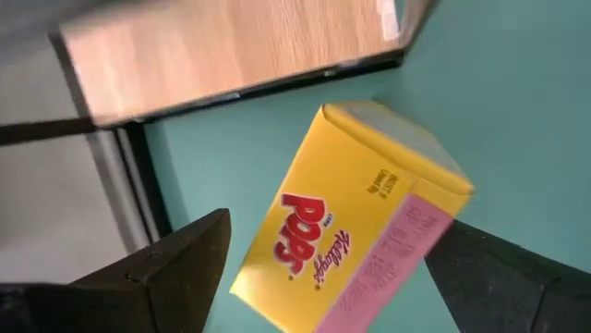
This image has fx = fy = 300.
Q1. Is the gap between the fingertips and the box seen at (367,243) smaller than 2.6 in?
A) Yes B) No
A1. A)

